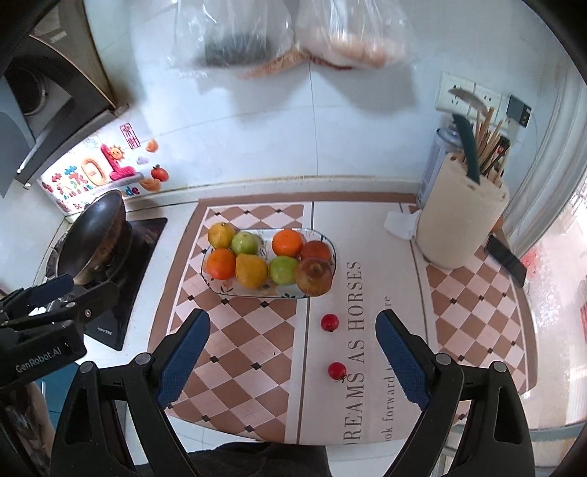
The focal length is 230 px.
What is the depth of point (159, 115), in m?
0.393
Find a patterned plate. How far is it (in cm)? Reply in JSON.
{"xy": [231, 287], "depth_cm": 43.7}
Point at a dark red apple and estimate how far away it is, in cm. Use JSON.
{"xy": [312, 272], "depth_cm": 35.3}
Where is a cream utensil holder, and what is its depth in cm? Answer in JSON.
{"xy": [461, 211], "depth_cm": 30.1}
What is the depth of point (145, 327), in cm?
41.3
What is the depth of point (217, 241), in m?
0.442
